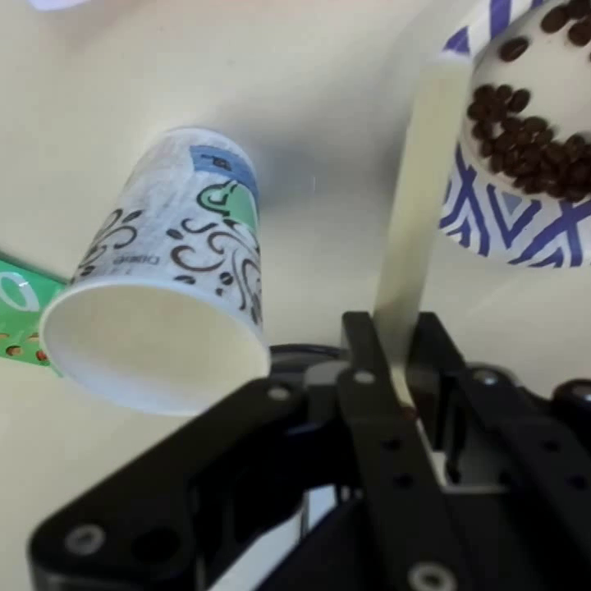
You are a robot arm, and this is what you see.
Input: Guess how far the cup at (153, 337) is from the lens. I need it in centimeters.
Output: About 26.9cm from the camera.
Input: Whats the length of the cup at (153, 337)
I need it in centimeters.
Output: I'd put the cup at (153, 337) at 11.9cm.
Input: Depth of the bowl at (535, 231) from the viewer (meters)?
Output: It's roughly 0.290m from the lens.
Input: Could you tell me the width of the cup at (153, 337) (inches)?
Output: That'd be about 3.0in.
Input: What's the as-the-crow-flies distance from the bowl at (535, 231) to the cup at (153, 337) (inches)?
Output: ~7.4in
